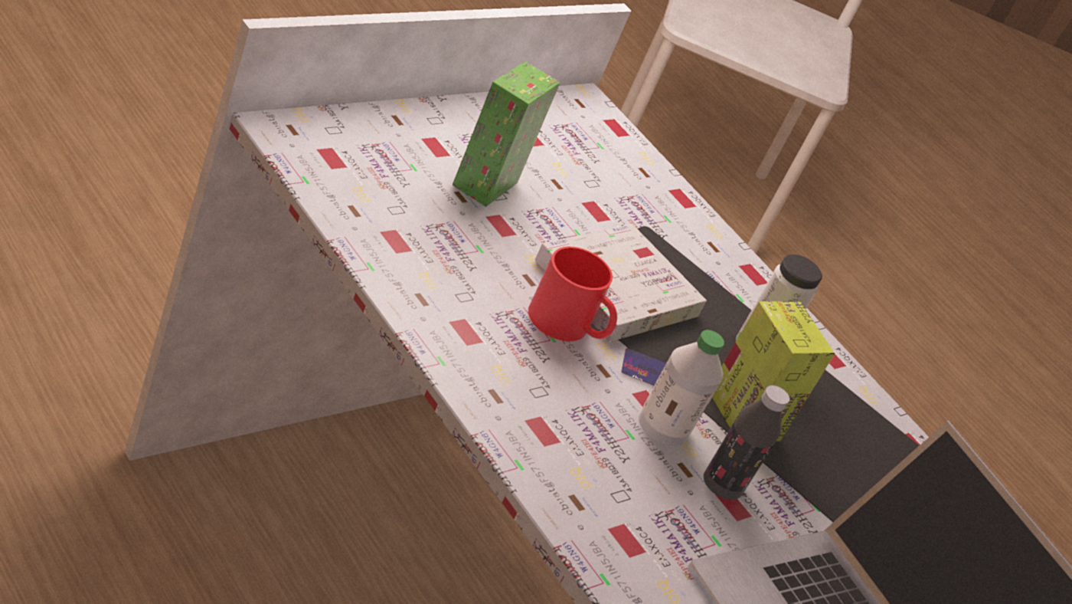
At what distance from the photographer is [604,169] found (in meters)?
2.421

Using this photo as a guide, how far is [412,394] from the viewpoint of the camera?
2.954 metres

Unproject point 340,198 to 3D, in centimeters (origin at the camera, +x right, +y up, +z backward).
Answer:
(-26.3, 13.8, -213.1)

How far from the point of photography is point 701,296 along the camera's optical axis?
86.37 inches

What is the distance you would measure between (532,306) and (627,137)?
53.8 centimetres

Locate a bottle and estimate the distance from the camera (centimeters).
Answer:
(746,444), 189.0 centimeters

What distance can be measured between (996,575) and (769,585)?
257mm

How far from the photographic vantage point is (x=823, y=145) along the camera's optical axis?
14.038 feet

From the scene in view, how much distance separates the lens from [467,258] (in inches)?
83.81

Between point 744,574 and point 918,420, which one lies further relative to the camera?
point 918,420

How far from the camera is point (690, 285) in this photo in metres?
2.205

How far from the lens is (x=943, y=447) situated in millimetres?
1887

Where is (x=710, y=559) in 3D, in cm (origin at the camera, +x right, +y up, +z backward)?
(20.1, -29.7, -183.6)

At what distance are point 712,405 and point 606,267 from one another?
8.89 inches

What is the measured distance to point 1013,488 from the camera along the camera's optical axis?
3.401 metres

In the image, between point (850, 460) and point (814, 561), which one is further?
point (850, 460)

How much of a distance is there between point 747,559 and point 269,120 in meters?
0.901

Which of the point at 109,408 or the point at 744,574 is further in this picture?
the point at 109,408
